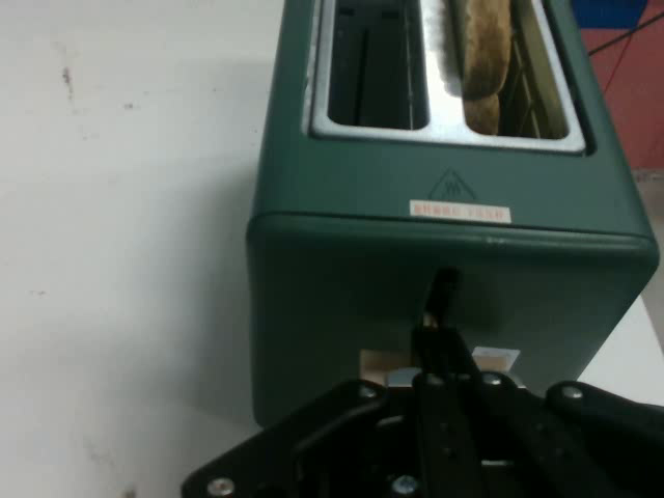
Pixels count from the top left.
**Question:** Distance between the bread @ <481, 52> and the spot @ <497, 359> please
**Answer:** ~11.2 cm

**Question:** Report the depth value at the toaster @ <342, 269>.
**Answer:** ~19.3 cm

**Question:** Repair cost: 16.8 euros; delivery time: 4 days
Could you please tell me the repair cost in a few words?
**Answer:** 16.8 euros

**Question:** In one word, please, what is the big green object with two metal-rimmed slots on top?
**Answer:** Toaster

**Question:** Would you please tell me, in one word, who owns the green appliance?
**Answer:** Unknown

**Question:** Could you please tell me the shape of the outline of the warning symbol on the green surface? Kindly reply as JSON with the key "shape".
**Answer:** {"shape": "triangle"}

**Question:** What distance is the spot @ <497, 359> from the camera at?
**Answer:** ~23.1 cm

